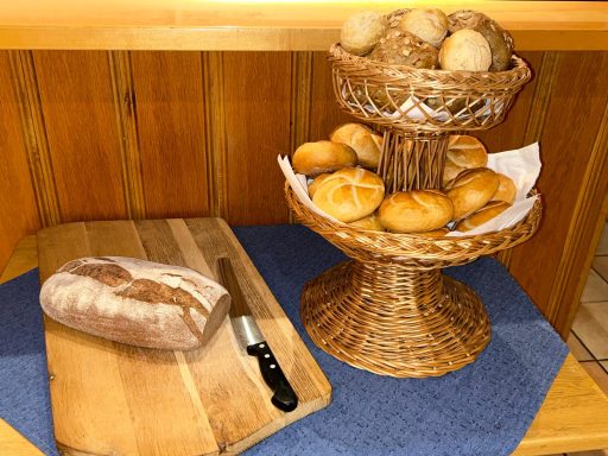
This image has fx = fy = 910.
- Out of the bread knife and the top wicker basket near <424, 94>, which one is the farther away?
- The bread knife.
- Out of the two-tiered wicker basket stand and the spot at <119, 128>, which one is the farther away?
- The spot at <119, 128>.
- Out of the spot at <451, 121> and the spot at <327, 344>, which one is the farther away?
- The spot at <327, 344>.
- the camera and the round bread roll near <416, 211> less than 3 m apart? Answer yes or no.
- Yes.
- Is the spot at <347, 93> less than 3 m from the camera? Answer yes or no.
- Yes.
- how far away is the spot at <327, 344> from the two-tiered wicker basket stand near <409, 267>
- 0.20 m.
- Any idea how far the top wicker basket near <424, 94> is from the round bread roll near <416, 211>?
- 0.16 m.
